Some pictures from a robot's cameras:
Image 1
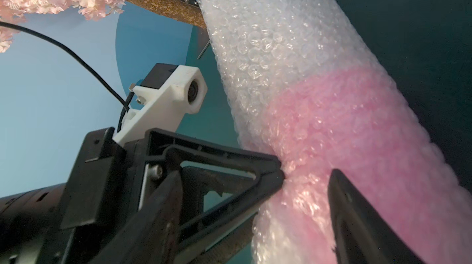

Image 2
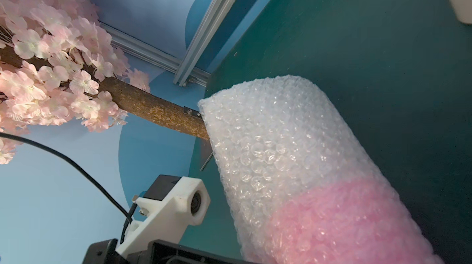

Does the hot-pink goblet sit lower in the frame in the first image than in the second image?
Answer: no
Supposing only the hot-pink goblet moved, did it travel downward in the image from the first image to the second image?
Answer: yes
